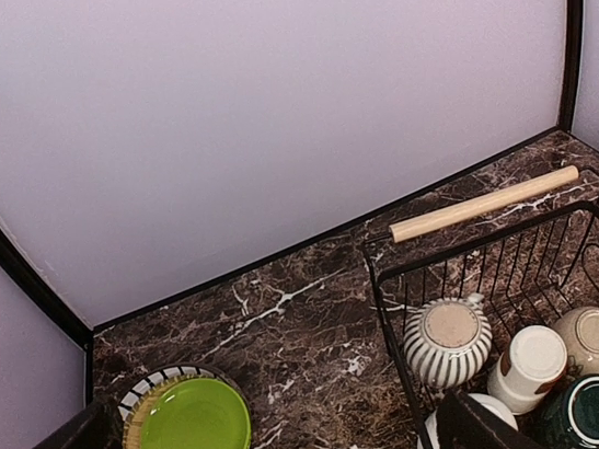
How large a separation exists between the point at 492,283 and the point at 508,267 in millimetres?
42

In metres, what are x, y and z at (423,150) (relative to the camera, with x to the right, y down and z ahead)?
(0.232, -0.136, 0.668)

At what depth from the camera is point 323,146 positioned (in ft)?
1.929

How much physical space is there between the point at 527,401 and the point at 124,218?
1.925ft

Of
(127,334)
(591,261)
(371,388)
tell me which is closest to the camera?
(371,388)

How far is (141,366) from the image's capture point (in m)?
0.526

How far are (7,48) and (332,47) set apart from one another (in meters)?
0.446

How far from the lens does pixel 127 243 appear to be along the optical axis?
56.1 centimetres

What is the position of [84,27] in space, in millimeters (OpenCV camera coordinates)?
(-261, -244, 366)

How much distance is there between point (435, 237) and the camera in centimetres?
60.0

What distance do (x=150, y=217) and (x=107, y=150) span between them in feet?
0.423

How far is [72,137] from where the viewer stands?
1.431 ft

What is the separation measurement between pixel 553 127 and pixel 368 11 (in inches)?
24.41

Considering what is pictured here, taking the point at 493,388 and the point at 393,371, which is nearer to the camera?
the point at 493,388

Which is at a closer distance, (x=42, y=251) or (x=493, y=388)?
(x=493, y=388)

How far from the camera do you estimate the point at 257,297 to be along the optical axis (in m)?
0.590

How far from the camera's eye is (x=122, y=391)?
49.6 centimetres

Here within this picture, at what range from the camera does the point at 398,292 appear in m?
0.537

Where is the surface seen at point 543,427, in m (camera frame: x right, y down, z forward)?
(0.254, 0.206, 0.291)

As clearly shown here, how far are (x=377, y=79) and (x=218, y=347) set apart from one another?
0.477m

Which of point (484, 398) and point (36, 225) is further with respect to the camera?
point (36, 225)

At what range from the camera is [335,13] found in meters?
0.471

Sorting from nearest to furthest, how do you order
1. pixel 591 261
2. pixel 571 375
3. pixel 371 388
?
pixel 571 375 < pixel 371 388 < pixel 591 261
